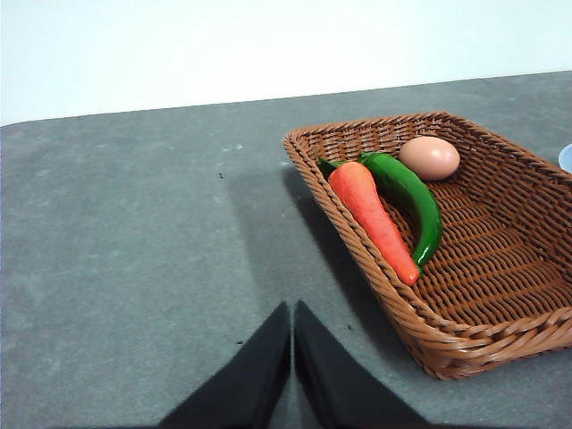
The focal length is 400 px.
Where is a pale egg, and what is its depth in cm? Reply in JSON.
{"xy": [429, 158], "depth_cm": 40.4}
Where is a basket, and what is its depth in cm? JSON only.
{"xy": [500, 340], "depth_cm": 18.5}
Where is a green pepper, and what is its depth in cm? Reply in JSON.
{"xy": [413, 199], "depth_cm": 34.6}
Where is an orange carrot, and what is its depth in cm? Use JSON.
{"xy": [371, 215], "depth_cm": 31.6}
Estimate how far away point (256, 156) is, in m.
0.53
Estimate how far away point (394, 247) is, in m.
0.29
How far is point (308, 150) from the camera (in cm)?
42.1
